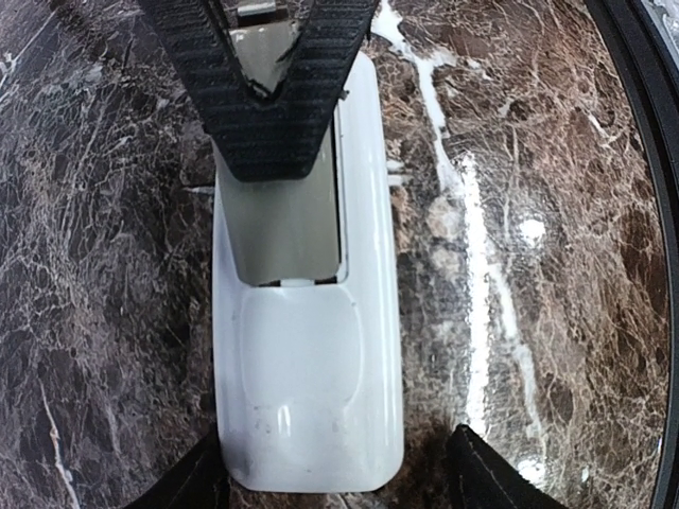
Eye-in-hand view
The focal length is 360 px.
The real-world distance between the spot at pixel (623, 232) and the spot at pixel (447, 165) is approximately 3 in.
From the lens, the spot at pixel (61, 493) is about 4 in away.
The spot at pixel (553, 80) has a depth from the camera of 5 in.
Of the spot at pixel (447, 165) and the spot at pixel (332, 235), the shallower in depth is the spot at pixel (332, 235).
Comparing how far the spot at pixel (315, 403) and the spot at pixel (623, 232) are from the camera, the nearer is the spot at pixel (315, 403).
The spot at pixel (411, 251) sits 4 in from the camera.
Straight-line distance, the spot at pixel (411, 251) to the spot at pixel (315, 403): 2 in.
